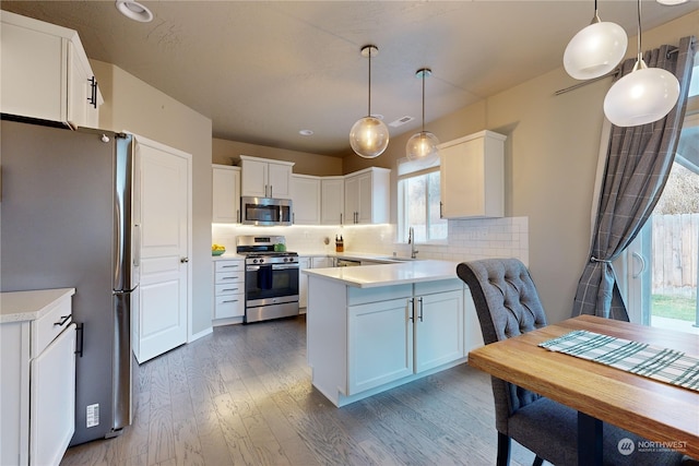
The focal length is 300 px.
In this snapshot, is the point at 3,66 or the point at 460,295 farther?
the point at 460,295

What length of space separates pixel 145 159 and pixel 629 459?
3700mm

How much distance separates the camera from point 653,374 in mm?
894

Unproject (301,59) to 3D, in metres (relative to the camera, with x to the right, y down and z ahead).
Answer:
(-0.40, -1.45, 2.54)

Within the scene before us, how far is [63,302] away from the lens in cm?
156

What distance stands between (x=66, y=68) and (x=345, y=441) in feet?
8.75

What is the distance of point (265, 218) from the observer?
4648 millimetres

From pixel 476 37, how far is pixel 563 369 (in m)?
2.29

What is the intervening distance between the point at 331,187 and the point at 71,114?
3.81 metres

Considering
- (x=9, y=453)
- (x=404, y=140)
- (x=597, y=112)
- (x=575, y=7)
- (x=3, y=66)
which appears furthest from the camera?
(x=404, y=140)

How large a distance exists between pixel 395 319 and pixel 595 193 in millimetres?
1879

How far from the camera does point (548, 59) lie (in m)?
2.54

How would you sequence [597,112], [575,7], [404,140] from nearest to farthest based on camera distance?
[575,7] < [597,112] < [404,140]

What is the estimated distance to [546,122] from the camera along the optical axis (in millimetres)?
2787

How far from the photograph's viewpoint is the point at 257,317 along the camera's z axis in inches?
167

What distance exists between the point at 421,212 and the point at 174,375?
3.41m

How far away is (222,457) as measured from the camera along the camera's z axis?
167 centimetres

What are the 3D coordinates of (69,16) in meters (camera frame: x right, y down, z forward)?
(-1.87, -1.44, 2.03)

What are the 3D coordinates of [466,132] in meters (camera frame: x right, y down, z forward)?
(1.36, -1.17, 3.53)

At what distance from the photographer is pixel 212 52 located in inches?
96.4

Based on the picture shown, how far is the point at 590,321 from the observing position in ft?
4.81

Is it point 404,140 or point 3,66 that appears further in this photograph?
point 404,140

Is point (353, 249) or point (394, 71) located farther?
point (353, 249)
